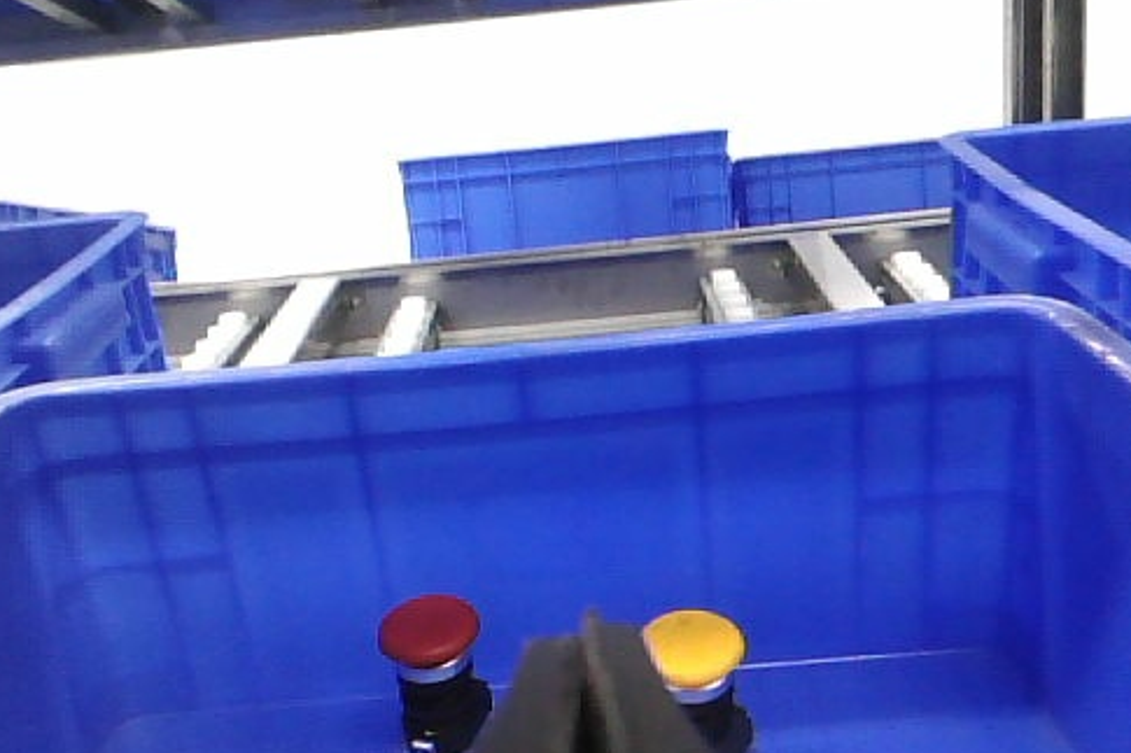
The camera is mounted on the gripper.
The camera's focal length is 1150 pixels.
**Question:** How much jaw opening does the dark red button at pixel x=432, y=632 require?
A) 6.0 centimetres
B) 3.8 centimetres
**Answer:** B

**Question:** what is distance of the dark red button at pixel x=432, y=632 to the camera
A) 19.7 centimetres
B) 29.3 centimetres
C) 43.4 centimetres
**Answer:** C

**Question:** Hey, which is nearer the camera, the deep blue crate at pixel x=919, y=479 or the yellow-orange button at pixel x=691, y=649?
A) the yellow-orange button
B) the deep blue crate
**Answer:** A

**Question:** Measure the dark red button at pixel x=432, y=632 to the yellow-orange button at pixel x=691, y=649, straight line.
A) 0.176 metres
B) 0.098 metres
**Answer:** B

